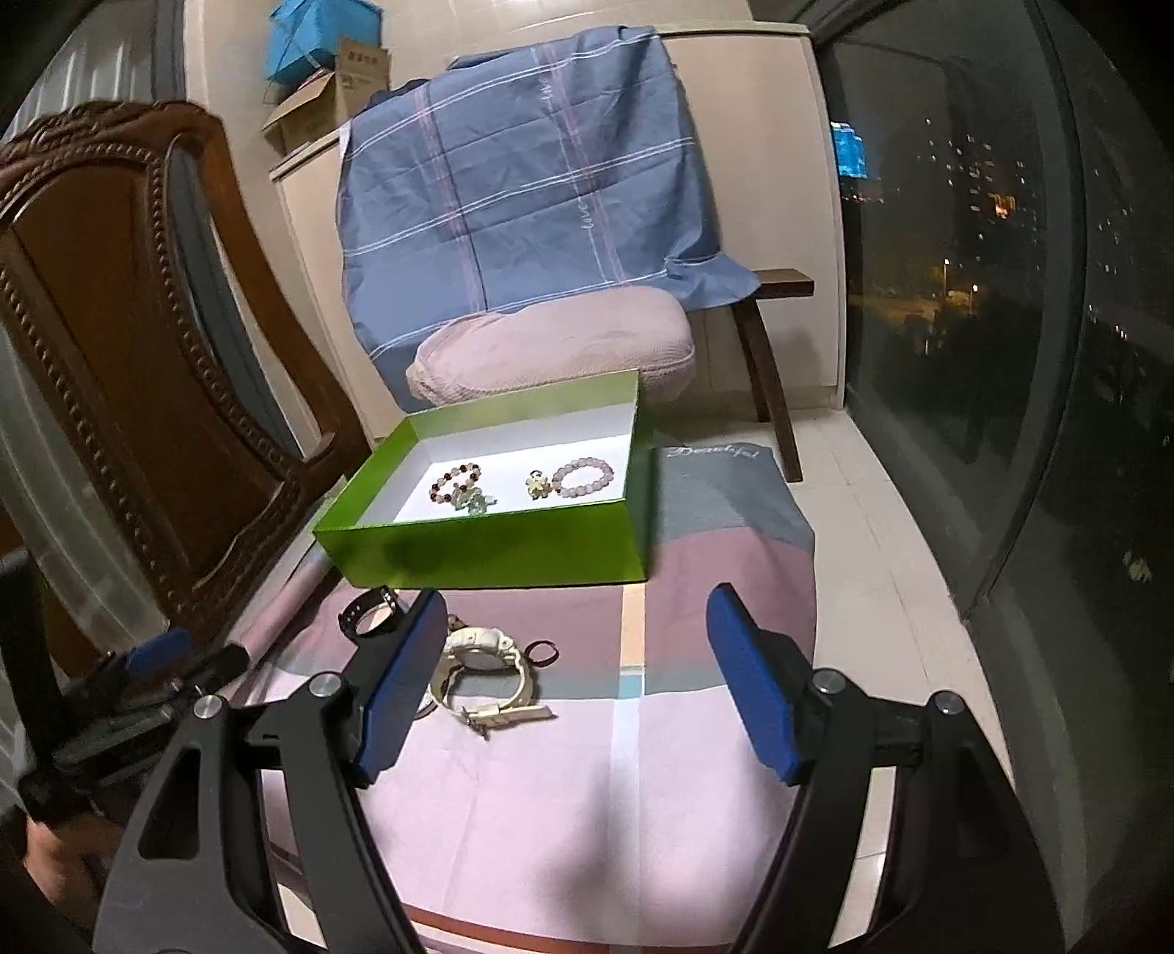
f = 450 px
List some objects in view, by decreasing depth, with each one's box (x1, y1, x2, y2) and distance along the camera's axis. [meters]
1. wooden chair: [731, 269, 814, 482], 0.926 m
2. blue plaid cloth: [338, 27, 758, 409], 0.907 m
3. pink cushion: [406, 286, 696, 405], 0.533 m
4. black ring: [338, 586, 403, 641], 0.338 m
5. green box: [314, 371, 653, 589], 0.314 m
6. white wristwatch: [418, 627, 554, 735], 0.253 m

